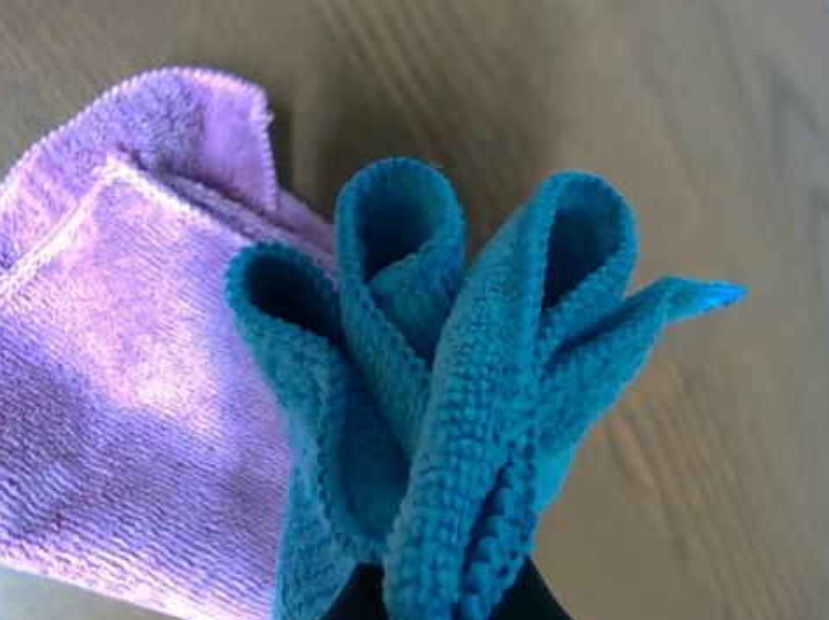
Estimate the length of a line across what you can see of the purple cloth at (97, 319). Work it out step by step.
Actual size ~ 13.4 cm
Endpoints: (53, 577), (140, 75)
Size in pixels = sqrt((140 - 53)**2 + (577 - 75)**2) = 509 px
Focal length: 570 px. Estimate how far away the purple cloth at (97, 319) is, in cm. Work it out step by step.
Depth = focal length * actual size / size in pixels = 570 * 13.4 / 509 = 15.0 cm
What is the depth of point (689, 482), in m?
0.344
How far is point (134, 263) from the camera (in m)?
0.156
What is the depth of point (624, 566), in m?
0.320
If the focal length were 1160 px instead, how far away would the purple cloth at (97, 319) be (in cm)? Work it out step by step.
Depth = focal length * actual size / size in pixels = 1160 * 13.4 / 509 = 30.5 cm
